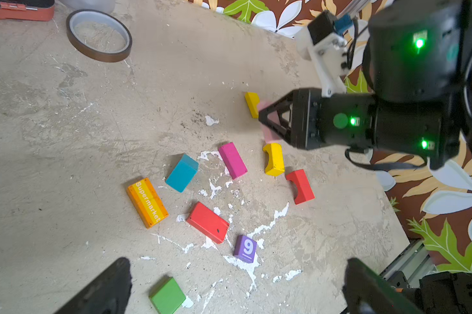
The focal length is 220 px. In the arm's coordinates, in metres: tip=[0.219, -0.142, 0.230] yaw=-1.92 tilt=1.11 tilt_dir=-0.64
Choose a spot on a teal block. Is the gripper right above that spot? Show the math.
Teal block: at (184, 171)
Spot straight below the gripper: (138, 289)
Offset right in the picture ≈ 0.029 m
Offset up in the picture ≈ 0.140 m
Picture right, in the arm's axes = (cos(yaw), sin(yaw)) = (cos(-1.92), sin(-1.92)) = (-0.342, -0.940)
Picture up, in the arm's axes = (-sin(yaw), cos(yaw)) = (0.940, -0.342)
Move = offset right × picture right + offset up × picture up = 0.029 × (-0.342, -0.940) + 0.140 × (0.940, -0.342) = (0.122, -0.075) m
Target = tip + move = (0.219, -0.142) + (0.122, -0.075) = (0.341, -0.217) m
Length of the move = √(0.122² + (-0.075)²) = 0.143 m
Lined up (within 0.02 m)? 0.143 ≥ 0.02, so no
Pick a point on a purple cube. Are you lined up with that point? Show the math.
Purple cube: at (246, 245)
Spot straight below the gripper: (138, 289)
Offset right in the picture ≈ 0.142 m
Offset up in the picture ≈ 0.054 m
Picture right, in the arm's axes = (cos(yaw), sin(yaw)) = (cos(-1.92), sin(-1.92)) = (-0.342, -0.940)
Picture up, in the arm's axes = (-sin(yaw), cos(yaw)) = (0.940, -0.342)
Move = offset right × picture right + offset up × picture up = 0.142 × (-0.342, -0.940) + 0.054 × (0.940, -0.342) = (0.002, -0.152) m
Target = tip + move = (0.219, -0.142) + (0.002, -0.152) = (0.221, -0.294) m
Length of the move = √(0.002² + (-0.152)²) = 0.152 m
Lined up (within 0.02 m)? 0.152 ≥ 0.02, so no
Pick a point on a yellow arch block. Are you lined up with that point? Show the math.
Yellow arch block: at (274, 169)
Spot straight below the gripper: (138, 289)
Offset right in the picture ≈ 0.201 m
Offset up in the picture ≈ 0.186 m
Picture right, in the arm's axes = (cos(yaw), sin(yaw)) = (cos(-1.92), sin(-1.92)) = (-0.342, -0.940)
Picture up, in the arm's axes = (-sin(yaw), cos(yaw)) = (0.940, -0.342)
Move = offset right × picture right + offset up × picture up = 0.201 × (-0.342, -0.940) + 0.186 × (0.940, -0.342) = (0.106, -0.253) m
Target = tip + move = (0.219, -0.142) + (0.106, -0.253) = (0.325, -0.395) m
Length of the move = √(0.106² + (-0.253)²) = 0.274 m
Lined up (within 0.02 m)? 0.274 ≥ 0.02, so no
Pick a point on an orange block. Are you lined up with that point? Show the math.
Orange block: at (141, 192)
Spot straight below the gripper: (138, 289)
Offset right in the picture ≈ -0.022 m
Offset up in the picture ≈ 0.103 m
Picture right, in the arm's axes = (cos(yaw), sin(yaw)) = (cos(-1.92), sin(-1.92)) = (-0.342, -0.940)
Picture up, in the arm's axes = (-sin(yaw), cos(yaw)) = (0.940, -0.342)
Move = offset right × picture right + offset up × picture up = -0.022 × (-0.342, -0.940) + 0.103 × (0.940, -0.342) = (0.104, -0.015) m
Target = tip + move = (0.219, -0.142) + (0.104, -0.015) = (0.323, -0.157) m
Length of the move = √(0.104² + (-0.015)²) = 0.105 m
Lined up (within 0.02 m)? 0.105 ≥ 0.02, so no
